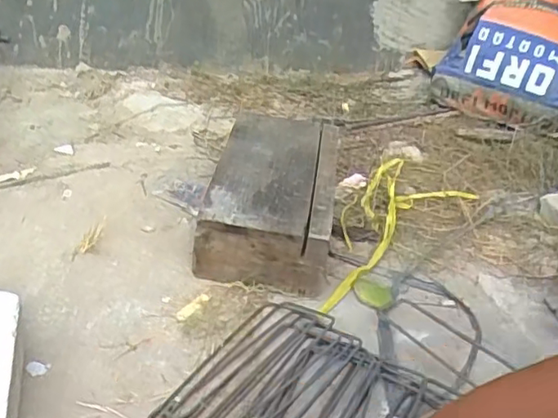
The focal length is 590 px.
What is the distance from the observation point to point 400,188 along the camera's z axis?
112.4 centimetres

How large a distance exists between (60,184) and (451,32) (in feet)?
3.796

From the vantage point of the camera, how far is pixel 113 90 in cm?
142.5

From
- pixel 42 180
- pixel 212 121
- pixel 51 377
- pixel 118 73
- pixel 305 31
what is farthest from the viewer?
pixel 305 31

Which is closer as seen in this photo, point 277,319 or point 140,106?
point 277,319

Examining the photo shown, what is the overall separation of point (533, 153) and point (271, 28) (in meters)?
0.784

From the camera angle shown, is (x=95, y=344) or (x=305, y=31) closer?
(x=95, y=344)

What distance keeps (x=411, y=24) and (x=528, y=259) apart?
916 mm

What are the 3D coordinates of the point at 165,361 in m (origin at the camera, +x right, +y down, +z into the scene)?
(-0.146, 0.196, 0.755)

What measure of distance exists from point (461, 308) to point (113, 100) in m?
0.911

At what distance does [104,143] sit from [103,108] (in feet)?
0.555

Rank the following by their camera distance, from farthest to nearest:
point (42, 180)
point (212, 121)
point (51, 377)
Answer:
1. point (212, 121)
2. point (42, 180)
3. point (51, 377)

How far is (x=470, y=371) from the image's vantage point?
30.57 inches

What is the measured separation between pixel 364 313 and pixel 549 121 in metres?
0.732

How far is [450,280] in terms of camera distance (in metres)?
0.937

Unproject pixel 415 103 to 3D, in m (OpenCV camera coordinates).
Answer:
(0.348, -0.270, 1.502)

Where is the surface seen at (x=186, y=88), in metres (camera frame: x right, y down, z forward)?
(-0.231, -0.302, 1.469)

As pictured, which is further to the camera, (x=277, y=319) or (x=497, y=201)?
(x=497, y=201)

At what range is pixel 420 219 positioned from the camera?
3.404 feet

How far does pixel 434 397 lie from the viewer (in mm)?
734

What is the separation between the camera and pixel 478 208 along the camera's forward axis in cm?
108.8

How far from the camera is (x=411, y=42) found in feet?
5.415

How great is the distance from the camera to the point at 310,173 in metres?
0.932
